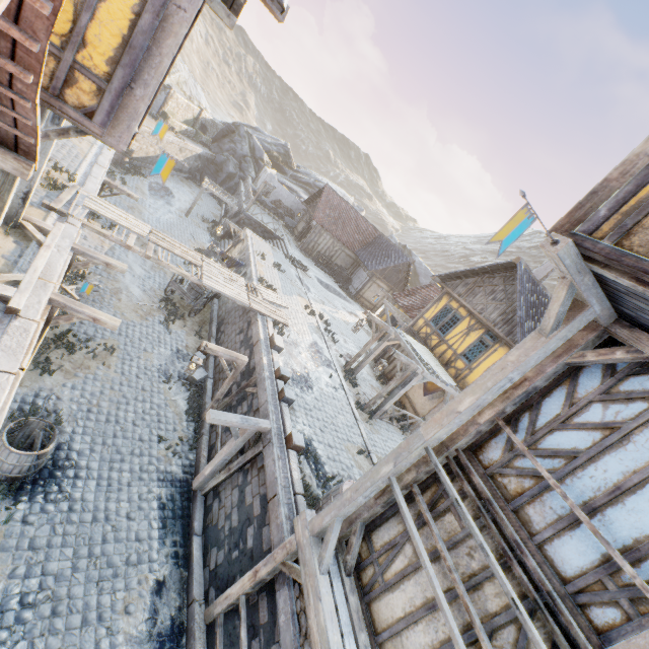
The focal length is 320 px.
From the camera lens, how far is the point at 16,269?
7094 millimetres

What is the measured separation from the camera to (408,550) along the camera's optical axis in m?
5.39

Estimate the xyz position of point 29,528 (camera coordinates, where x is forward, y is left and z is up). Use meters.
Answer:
(6.67, 6.06, -4.20)

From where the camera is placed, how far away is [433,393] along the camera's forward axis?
15711mm

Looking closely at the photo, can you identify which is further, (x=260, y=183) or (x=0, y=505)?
(x=260, y=183)

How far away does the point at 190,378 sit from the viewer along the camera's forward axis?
41.8ft

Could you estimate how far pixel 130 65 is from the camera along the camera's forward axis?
15.1ft

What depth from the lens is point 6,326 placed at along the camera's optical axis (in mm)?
6004

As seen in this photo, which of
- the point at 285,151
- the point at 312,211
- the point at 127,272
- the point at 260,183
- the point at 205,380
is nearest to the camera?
the point at 205,380

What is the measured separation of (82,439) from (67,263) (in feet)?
15.4

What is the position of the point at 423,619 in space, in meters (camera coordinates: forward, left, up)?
(4.78, -1.46, -4.34)

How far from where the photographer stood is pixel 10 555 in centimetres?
619

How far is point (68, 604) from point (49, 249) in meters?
7.60

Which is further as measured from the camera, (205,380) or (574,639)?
(205,380)

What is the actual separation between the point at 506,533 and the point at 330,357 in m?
11.4

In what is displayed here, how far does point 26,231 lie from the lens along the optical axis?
26.6 feet

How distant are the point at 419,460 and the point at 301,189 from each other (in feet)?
150

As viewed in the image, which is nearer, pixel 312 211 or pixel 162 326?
pixel 162 326

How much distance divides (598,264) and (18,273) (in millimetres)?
10270

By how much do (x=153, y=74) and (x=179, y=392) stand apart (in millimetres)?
10101

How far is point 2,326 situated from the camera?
599 cm

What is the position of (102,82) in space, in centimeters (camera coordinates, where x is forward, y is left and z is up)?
(461, 314, 343)

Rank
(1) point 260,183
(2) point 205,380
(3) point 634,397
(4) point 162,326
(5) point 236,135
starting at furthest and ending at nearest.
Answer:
(5) point 236,135 > (1) point 260,183 > (4) point 162,326 > (2) point 205,380 > (3) point 634,397
